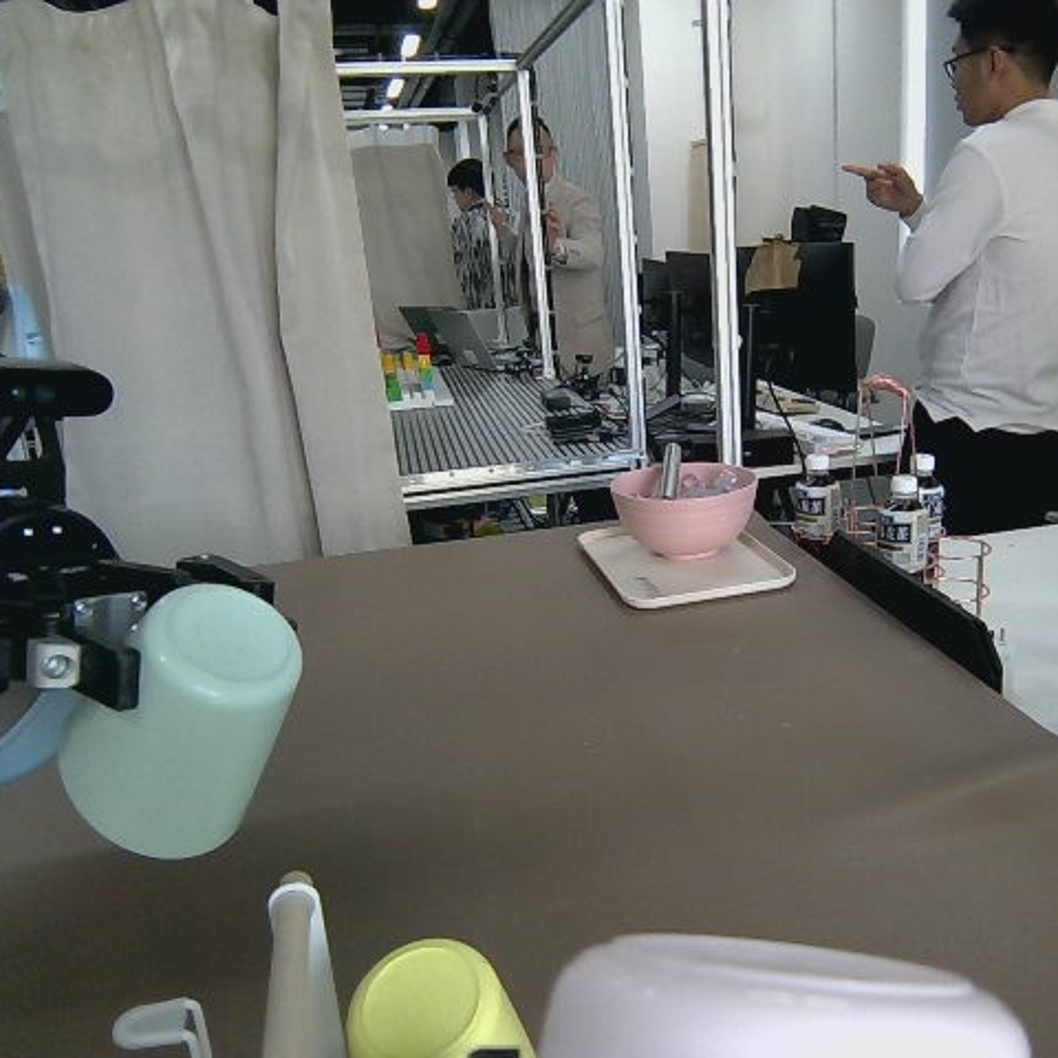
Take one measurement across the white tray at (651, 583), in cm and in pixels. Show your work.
Physical size: about 25.8 cm
Edge pixels: (596, 565), (795, 576)
Size in the image = sqrt((795 - 596)^2 + (576 - 565)^2) = 199 px
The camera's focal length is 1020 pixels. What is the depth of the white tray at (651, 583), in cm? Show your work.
Distance = focal length * physical size / size in the image = 1020 * 25.8 / 199 = 132.2 cm
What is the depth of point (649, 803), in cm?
79.5
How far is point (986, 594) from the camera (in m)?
1.326
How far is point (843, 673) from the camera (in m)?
0.997
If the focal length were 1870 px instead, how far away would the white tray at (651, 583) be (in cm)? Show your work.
Distance = focal length * physical size / size in the image = 1870 * 25.8 / 199 = 242.4 cm
